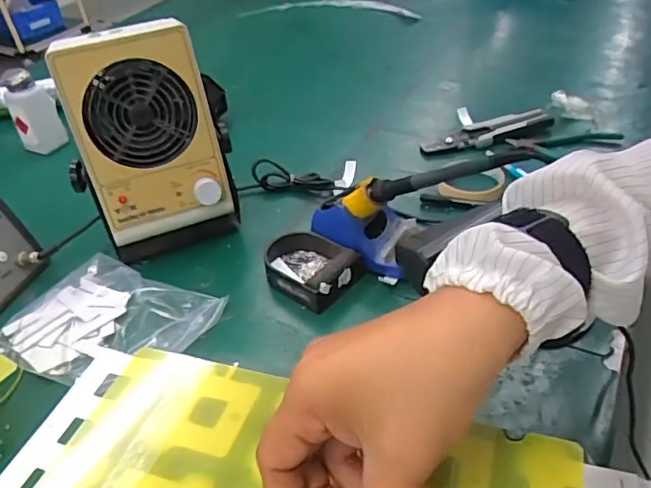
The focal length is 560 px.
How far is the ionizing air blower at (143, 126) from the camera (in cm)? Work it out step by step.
Opposite edges: (123, 26), (171, 250)
Physical size ≈ 26.1 cm
Apparent size = √((171 − 123)² + (250 − 26)²) = 229 px
Depth = focal length × physical size ÷ apparent size = 560 × 26.1 ÷ 229 = 63.8 cm
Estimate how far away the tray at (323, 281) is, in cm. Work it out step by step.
Opposite edges: (270, 244), (347, 290)
Physical size ≈ 10.1 cm
Apparent size = √((347 − 270)² + (290 − 244)²) = 90 px
Depth = focal length × physical size ÷ apparent size = 560 × 10.1 ÷ 90 = 62.8 cm
